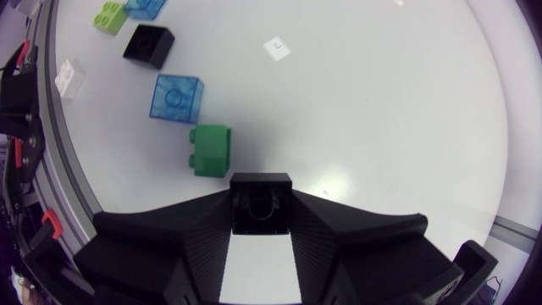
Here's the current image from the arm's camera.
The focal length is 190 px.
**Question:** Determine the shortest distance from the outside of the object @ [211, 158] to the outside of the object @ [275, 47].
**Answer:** ~6.7 cm

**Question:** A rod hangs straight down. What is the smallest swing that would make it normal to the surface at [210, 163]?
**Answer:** ~1 degree

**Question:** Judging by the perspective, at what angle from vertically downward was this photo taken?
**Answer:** ~8 degrees

